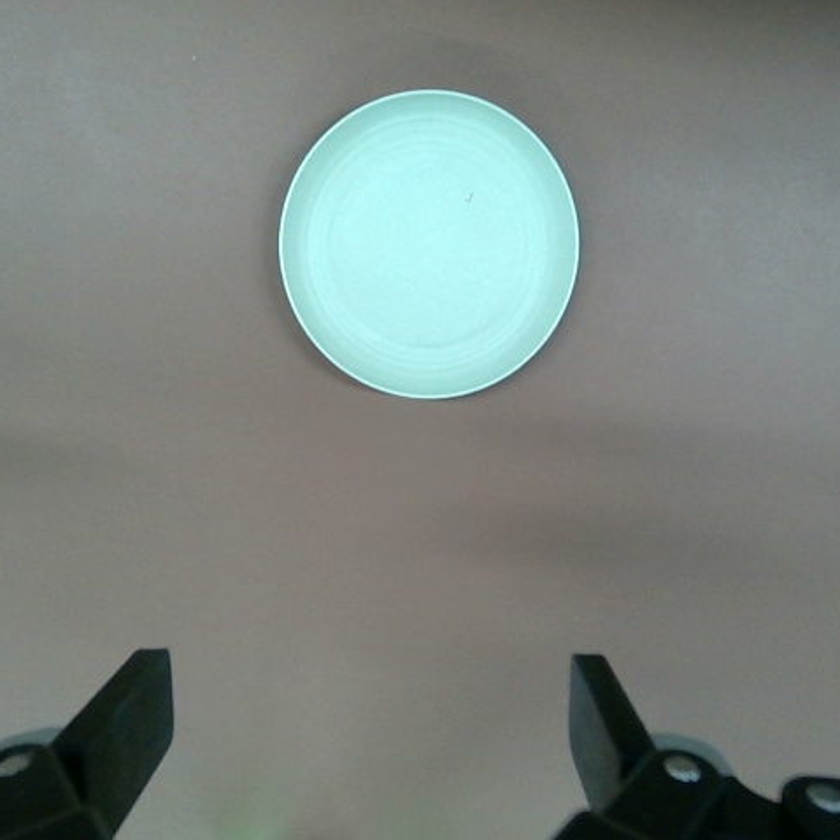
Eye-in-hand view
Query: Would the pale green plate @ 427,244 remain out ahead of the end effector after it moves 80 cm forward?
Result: Nope.
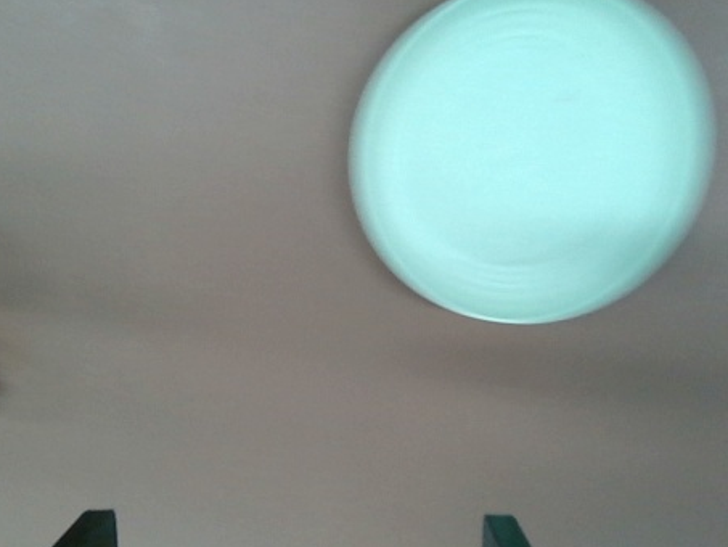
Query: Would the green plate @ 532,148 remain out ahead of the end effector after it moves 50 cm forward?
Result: Nope.
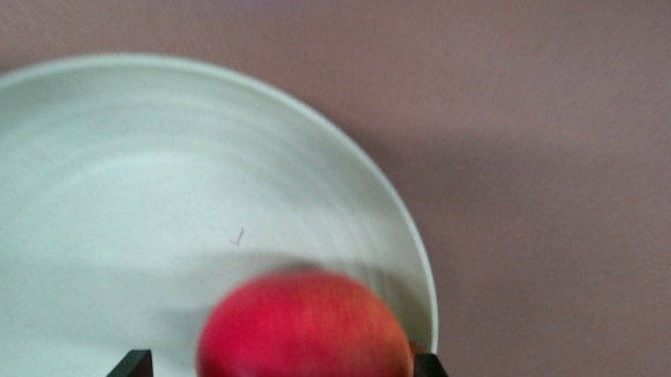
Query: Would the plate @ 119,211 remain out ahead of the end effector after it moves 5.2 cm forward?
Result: Nope.
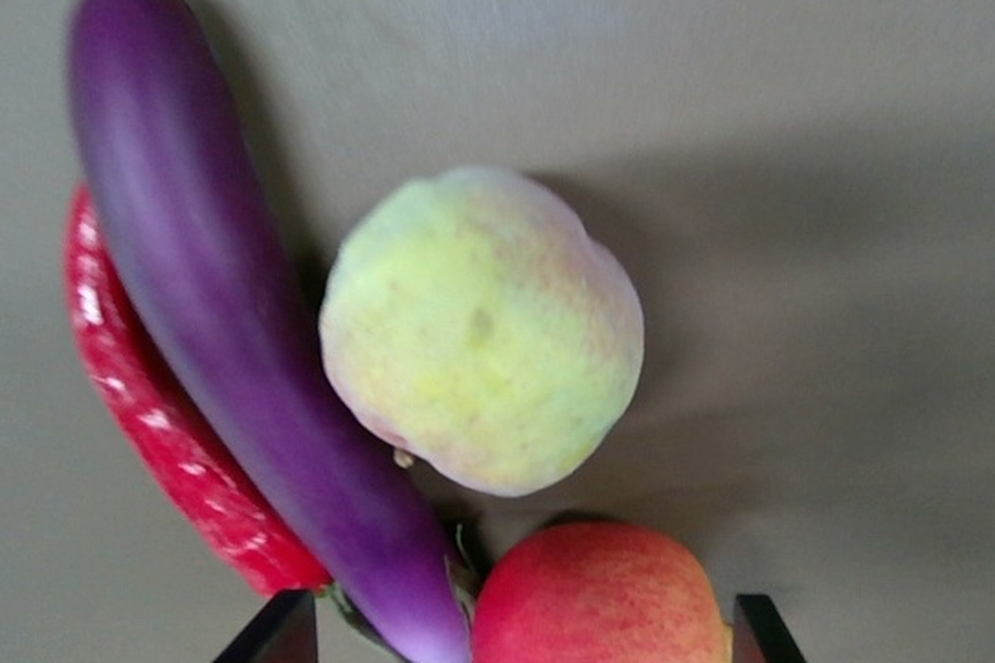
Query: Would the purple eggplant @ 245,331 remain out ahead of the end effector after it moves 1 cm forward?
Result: Yep.
